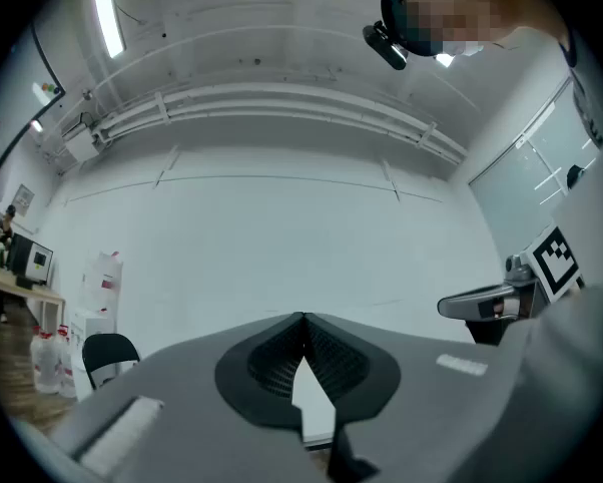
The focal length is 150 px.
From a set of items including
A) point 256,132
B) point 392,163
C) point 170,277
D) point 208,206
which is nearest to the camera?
point 170,277

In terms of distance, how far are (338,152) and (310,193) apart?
0.758m

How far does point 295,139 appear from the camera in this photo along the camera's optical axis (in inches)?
60.40

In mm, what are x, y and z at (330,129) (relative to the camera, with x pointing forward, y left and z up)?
(1743, -381, 1496)

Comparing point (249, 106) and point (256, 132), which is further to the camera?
point (256, 132)

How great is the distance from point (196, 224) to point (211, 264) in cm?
33.8

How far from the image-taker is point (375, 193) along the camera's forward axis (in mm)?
1369

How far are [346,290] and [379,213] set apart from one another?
771 mm

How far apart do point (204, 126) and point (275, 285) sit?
212.8 cm

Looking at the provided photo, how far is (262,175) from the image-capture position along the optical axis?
1240 mm

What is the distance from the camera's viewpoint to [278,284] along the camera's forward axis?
92.2 centimetres

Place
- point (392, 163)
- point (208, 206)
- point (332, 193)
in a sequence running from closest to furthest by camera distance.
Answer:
point (208, 206) → point (332, 193) → point (392, 163)

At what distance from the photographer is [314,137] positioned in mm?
1599

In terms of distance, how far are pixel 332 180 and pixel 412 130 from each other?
1229mm

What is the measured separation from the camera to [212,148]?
1.321 meters

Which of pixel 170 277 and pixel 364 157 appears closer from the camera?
pixel 170 277

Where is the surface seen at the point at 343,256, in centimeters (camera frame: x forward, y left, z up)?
(106.3, -29.9, -10.4)

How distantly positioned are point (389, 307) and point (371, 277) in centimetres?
26.4

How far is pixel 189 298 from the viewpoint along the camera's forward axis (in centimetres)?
79.4

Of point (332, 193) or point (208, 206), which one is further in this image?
point (332, 193)

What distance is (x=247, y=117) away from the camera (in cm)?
162.7

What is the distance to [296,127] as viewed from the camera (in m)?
1.645

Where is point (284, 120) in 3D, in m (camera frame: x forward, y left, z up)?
(1.687, 0.216, 1.597)
